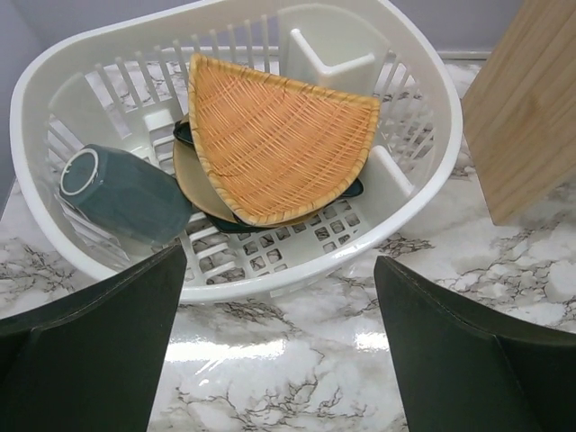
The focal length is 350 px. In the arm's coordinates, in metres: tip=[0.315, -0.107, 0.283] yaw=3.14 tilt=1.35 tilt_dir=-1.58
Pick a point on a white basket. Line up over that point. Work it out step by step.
White basket: pixel (75, 85)
Where the gripper would land: (277, 349)
Offset right in the image ≈ -0.220 m
Offset up in the image ≈ 0.249 m
Image right, in the arm's axes = (cos(yaw), sin(yaw)) = (cos(3.14), sin(3.14)) = (-1.000, 0.002)
Image up, in the arm's axes = (-sin(yaw), cos(yaw)) = (-0.002, -1.000)
Move = offset right × image right + offset up × image up = -0.220 × (-1.000, 0.002) + 0.249 × (-0.002, -1.000) = (0.220, -0.249) m
New position = tip + move = (0.315, -0.107) + (0.220, -0.249) = (0.535, -0.356) m
Distance to move = √(0.220² + (-0.249)²) = 0.332 m
Lined up already (within 0.02 m)? 0.332 ≥ 0.02, so no
